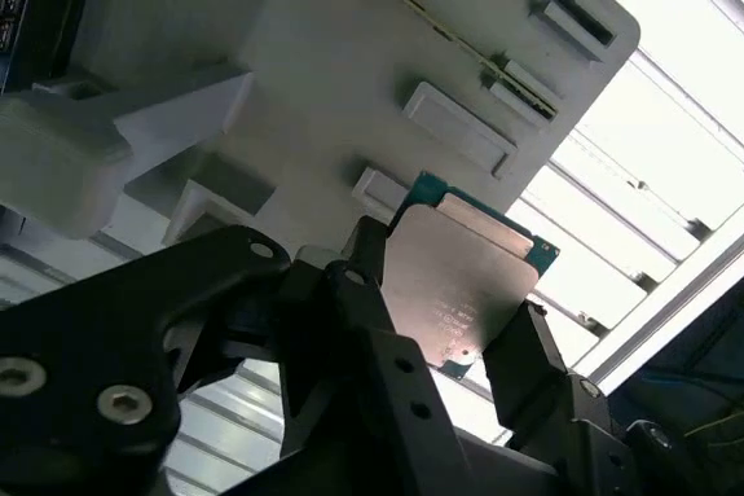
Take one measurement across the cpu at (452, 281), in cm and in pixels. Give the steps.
Real size ≈ 4.2 cm
Endpoints: (386, 242), (511, 317)
Size in pixels = √((511 − 386)² + (317 − 242)²) = 146 px
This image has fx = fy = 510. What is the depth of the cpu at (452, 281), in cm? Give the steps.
Distance = focal length × real size ÷ size in pixels = 510 × 4.2 ÷ 146 = 14.7 cm
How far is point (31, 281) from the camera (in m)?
0.306
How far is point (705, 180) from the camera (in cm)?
27.1
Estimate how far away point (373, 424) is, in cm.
7.5
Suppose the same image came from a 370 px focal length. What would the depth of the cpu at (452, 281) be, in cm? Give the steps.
Distance = focal length × real size ÷ size in pixels = 370 × 4.2 ÷ 146 = 10.6 cm
